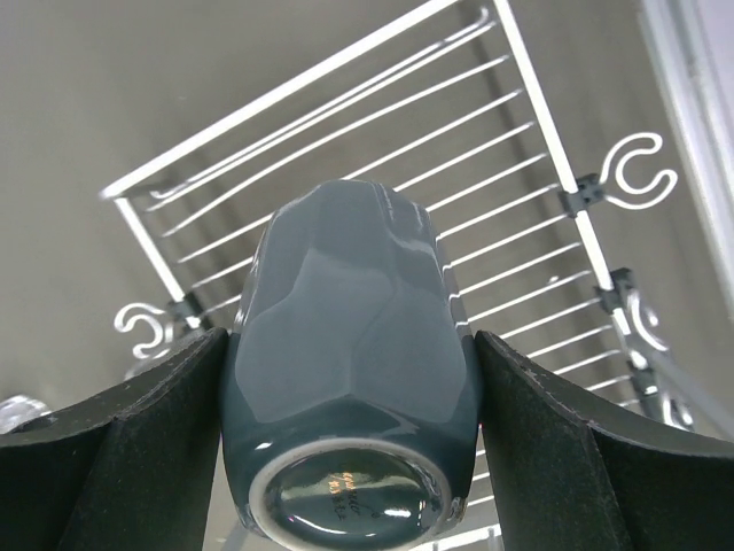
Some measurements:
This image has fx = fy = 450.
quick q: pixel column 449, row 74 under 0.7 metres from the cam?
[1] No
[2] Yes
[2]

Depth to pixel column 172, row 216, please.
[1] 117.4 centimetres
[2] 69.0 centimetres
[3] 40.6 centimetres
[3]

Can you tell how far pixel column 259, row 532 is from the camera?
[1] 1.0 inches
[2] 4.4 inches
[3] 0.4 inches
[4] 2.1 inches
[2]

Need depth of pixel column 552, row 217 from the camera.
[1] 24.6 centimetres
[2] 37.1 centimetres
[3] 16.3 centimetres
[2]

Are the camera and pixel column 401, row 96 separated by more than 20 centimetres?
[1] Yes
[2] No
[1]

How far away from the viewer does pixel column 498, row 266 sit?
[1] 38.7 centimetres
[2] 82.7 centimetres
[1]

